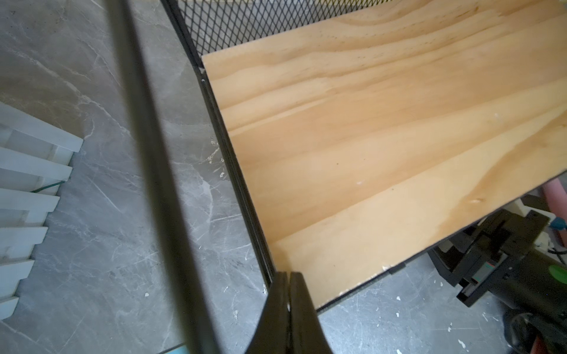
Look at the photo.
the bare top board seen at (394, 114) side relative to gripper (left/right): right
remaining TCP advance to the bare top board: 6.5 centimetres
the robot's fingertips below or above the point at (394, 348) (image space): above
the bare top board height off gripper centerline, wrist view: 6.2 centimetres up
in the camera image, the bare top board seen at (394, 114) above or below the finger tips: above
